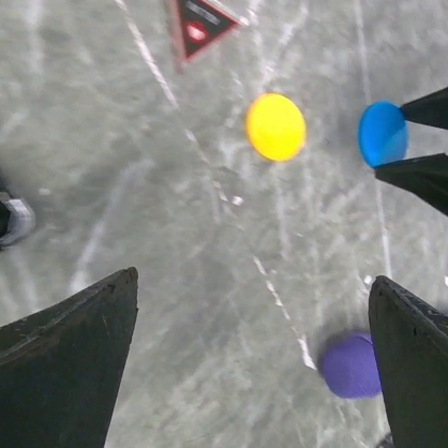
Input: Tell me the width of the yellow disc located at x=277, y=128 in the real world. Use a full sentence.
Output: The yellow disc located at x=277, y=128 is roughly 2.0in across.
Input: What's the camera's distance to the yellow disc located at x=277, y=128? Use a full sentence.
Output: By my estimate, the yellow disc located at x=277, y=128 is 13.8in from the camera.
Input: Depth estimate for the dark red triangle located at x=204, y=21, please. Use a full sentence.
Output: The photo places the dark red triangle located at x=204, y=21 at a depth of 12.7in.
